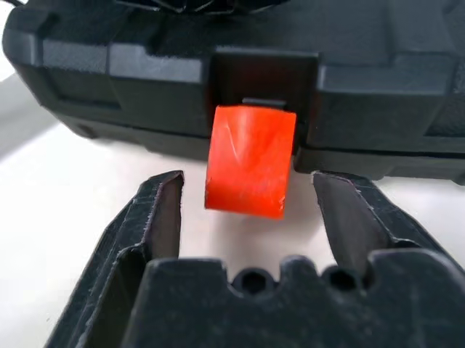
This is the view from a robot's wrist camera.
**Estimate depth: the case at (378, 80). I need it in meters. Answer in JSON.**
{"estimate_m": 0.083}

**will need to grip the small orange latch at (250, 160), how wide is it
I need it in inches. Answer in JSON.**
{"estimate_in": 1.1}

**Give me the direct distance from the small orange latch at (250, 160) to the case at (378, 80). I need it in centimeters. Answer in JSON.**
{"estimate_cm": 4.5}

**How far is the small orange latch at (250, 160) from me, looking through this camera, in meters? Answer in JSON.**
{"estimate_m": 0.093}

